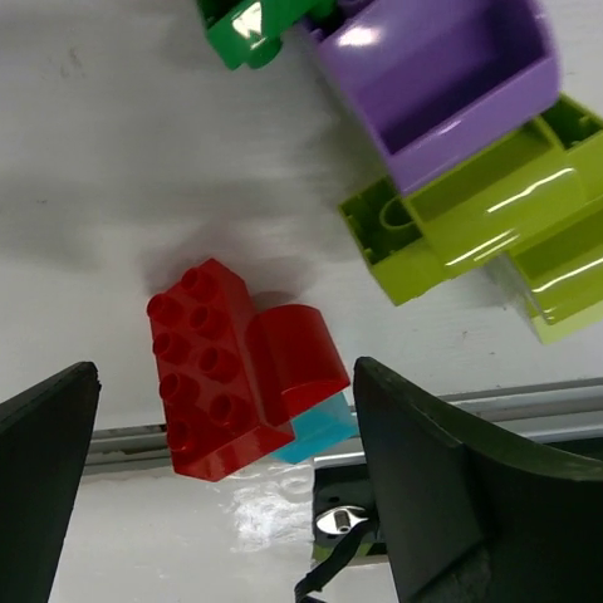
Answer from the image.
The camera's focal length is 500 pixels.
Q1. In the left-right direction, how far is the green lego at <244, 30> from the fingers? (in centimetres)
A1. 0.6 centimeters right.

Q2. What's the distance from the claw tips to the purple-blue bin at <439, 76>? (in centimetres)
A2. 9.4 centimeters.

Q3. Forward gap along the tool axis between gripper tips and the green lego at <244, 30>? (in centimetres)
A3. 2.5 centimeters.

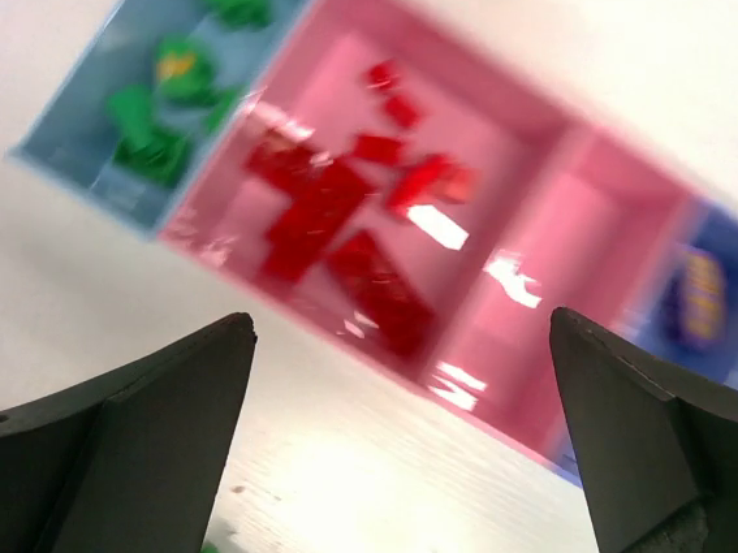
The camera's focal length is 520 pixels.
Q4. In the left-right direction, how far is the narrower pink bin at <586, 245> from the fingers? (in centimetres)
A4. 11.4 centimeters right.

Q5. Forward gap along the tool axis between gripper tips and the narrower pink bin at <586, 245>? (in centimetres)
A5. 13.8 centimeters.

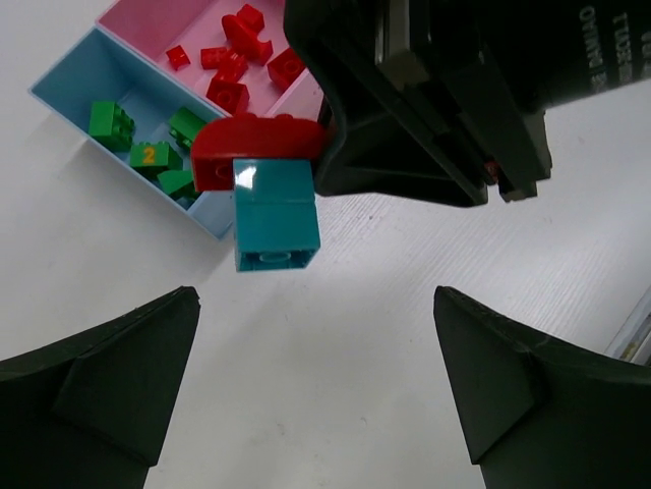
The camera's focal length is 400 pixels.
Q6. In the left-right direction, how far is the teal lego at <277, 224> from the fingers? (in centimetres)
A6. 1.4 centimeters left.

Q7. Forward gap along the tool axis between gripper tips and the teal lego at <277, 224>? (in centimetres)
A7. 2.3 centimeters.

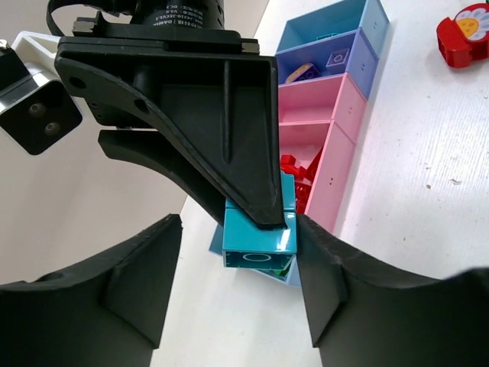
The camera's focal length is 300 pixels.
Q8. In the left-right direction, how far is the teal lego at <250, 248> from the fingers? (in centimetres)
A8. 0.7 centimeters right.

